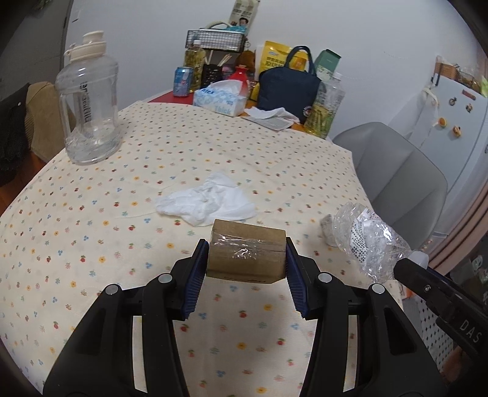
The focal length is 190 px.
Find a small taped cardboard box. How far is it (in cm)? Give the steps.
Position in the image: (244, 253)
Opposite edges: (209, 247), (285, 258)
Size in pixels = √((285 − 209)² + (258 − 247)²) = 77 px
Physical size ≈ 4.4 cm
Depth = focal length × physical size ÷ size in pixels = 190 × 4.4 ÷ 77 = 10.9 cm
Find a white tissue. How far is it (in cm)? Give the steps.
Position in the image: (217, 199)
Opposite edges: (201, 185), (208, 224)
Size in pixels = √((208 − 201)² + (224 − 185)²) = 40 px
Physical size ≈ 4.8 cm
Depth = focal length × physical size ÷ size in pixels = 190 × 4.8 ÷ 40 = 22.8 cm
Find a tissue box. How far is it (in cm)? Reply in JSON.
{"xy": [216, 100], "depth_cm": 47.4}
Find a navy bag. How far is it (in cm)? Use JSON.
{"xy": [285, 87], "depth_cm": 55.1}
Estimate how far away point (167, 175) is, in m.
0.267
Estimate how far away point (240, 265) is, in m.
0.098
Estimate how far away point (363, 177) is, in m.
0.560
